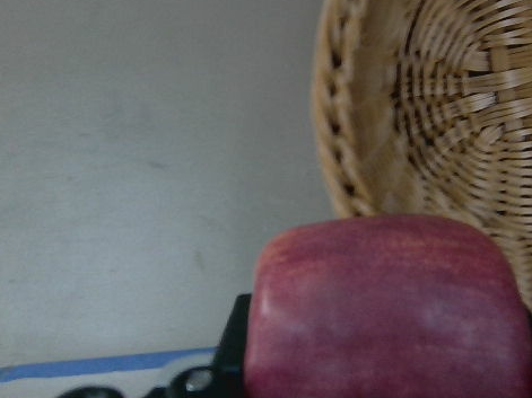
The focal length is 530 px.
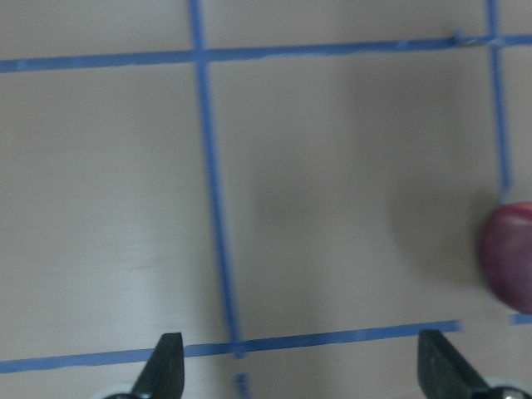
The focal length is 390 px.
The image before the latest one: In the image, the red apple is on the right.
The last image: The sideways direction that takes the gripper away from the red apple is left.
